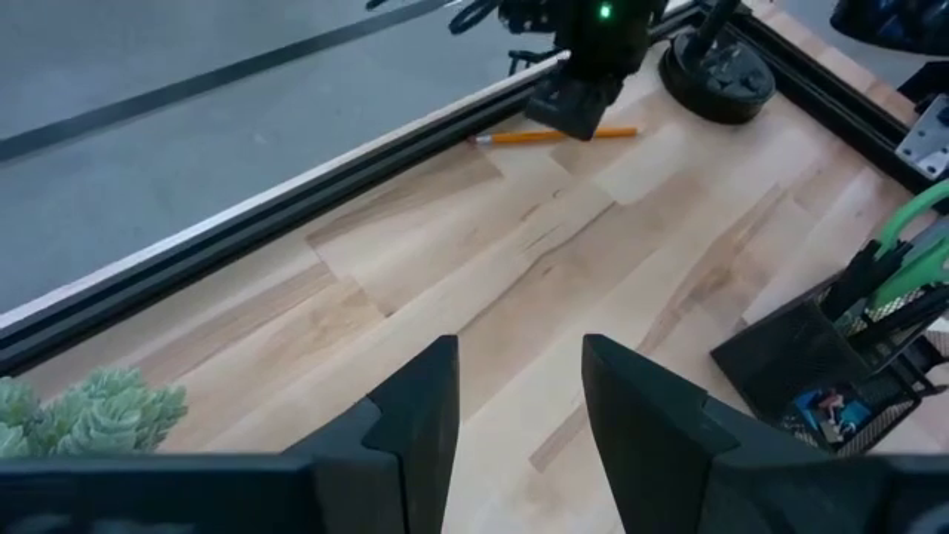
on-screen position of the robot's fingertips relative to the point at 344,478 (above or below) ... Above
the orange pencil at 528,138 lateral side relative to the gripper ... Right
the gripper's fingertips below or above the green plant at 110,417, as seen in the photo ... Above
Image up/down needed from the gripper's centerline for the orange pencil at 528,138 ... Up
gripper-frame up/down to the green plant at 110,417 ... Down 4.7 cm
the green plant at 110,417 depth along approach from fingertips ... 3.9 cm
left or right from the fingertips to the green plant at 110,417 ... Left
